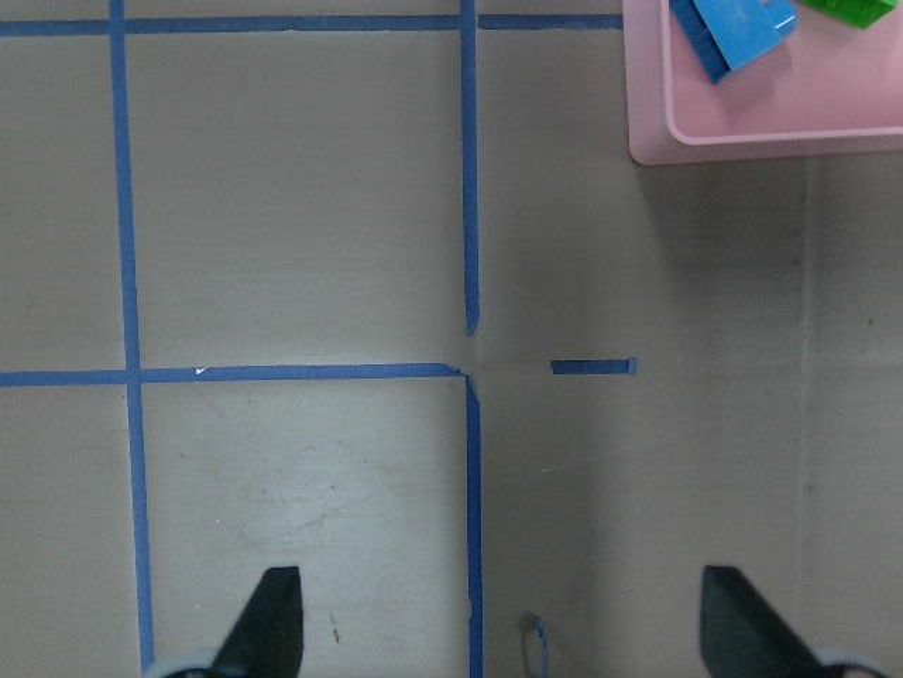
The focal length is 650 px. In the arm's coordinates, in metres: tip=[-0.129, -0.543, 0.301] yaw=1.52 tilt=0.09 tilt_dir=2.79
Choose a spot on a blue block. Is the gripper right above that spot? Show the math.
Blue block: pixel (735, 27)
Where the gripper would land: (464, 411)
Gap right in the picture ≈ 0.177 m
Gap up in the picture ≈ 0.250 m
Picture right, in the arm's axes = (cos(yaw), sin(yaw)) = (cos(1.52), sin(1.52)) = (0.051, 0.999)
Picture up, in the arm's axes = (-sin(yaw), cos(yaw)) = (-0.999, 0.051)
Move = gap right × picture right + gap up × picture up = 0.177 × (0.051, 0.999) + 0.250 × (-0.999, 0.051) = (-0.241, 0.190) m
Goal = tip + move = (-0.129, -0.543) + (-0.241, 0.190) = (-0.370, -0.353) m
Length of the move = √((-0.241)² + 0.190²) = 0.307 m
Lined up (within 0.02 m)? 0.307 ≥ 0.02, so no
